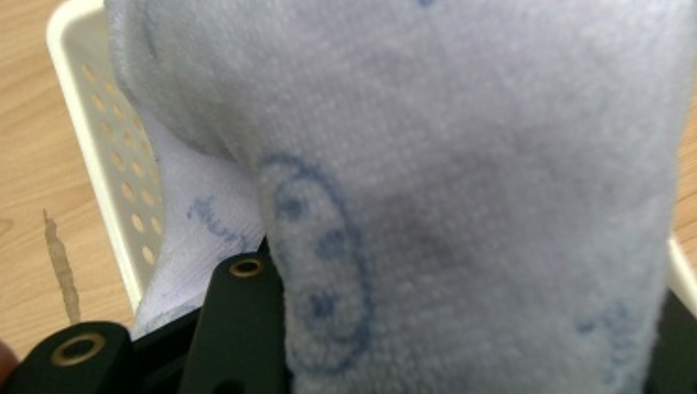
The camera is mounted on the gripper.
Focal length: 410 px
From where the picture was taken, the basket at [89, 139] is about 17.4 cm away.
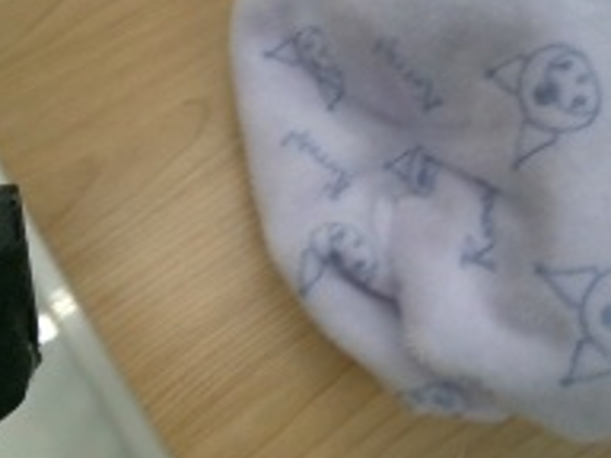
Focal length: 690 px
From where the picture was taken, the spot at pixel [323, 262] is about 19.0 cm away.
